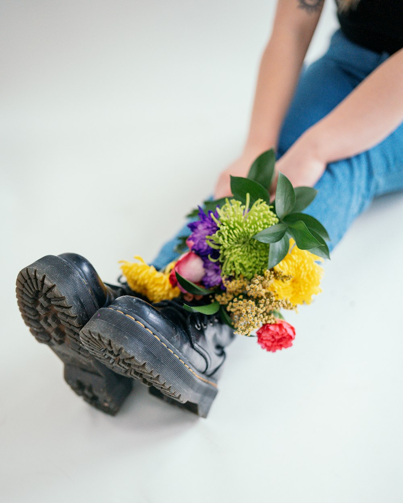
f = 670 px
1. What would a ruler say the red carnation at pixel (276,335) is, lengthwise?
6.0 centimetres
2. Please work out how wide the flower bouquet at pixel (245,257) is.
31.4 centimetres
3. Give your best guess for how wide the green chrysanthemum at pixel (242,237) is.
12.8 centimetres
4. Can you estimate how far the red carnation at pixel (276,335) is from the flower bouquet at pixel (245,257)?
13.2 centimetres
5. Could you estimate how far the green chrysanthemum at pixel (242,237) is from the camera?
105.2 centimetres
